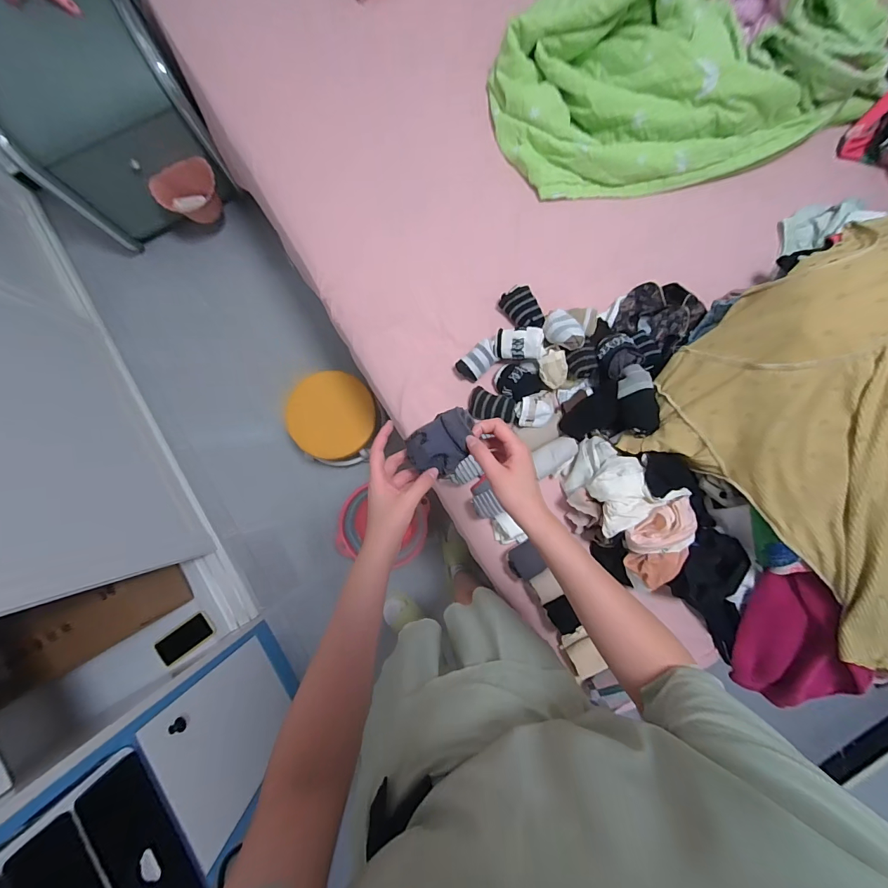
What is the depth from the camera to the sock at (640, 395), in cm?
70.4
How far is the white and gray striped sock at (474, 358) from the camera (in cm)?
78.4
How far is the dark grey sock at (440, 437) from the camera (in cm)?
44.4
